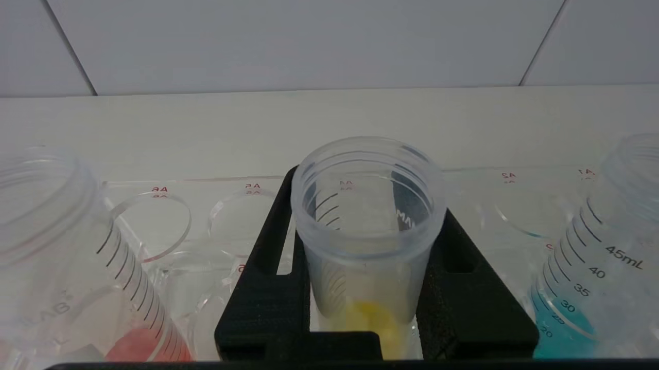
Depth to the surface at (227, 103), please.
A) 9.8 centimetres
B) 5.6 centimetres
C) 17.2 centimetres
D) 30.2 centimetres
D) 30.2 centimetres
Quick one: depth of the surface at (281, 62)?
A) 61.4 centimetres
B) 29.6 centimetres
C) 42.6 centimetres
B) 29.6 centimetres
Could you work out the distance between the surface at (618, 95) and the surface at (271, 60)?
A) 107.7 centimetres
B) 33.3 centimetres
C) 59.9 centimetres
B) 33.3 centimetres
Can you tell if the surface at (271, 60) is more than 50 centimetres away from the camera?
A) No
B) Yes
A) No
